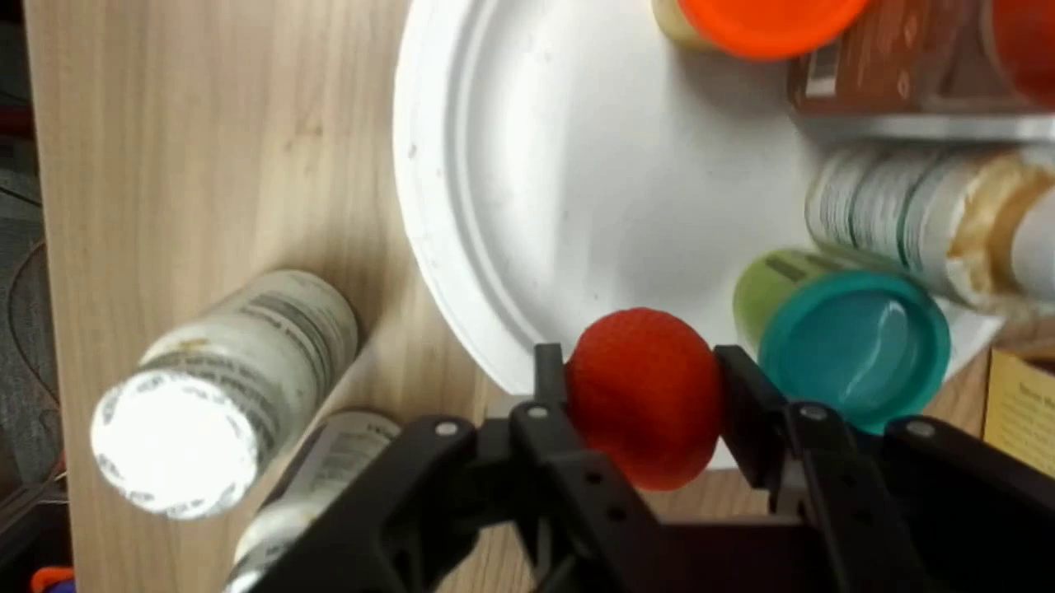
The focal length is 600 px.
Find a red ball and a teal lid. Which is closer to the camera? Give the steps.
Red ball: pixel (644, 403), depth ≈ 14.1 cm
Teal lid: pixel (853, 346), depth ≈ 17.5 cm
Depths: 14.1 < 17.5
Answer: red ball
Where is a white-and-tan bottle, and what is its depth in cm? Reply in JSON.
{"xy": [915, 219], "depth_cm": 14.9}
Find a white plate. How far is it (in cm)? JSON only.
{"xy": [544, 180], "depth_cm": 20.7}
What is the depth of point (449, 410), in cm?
23.5
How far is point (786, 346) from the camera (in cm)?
17.4
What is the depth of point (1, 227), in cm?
115.5
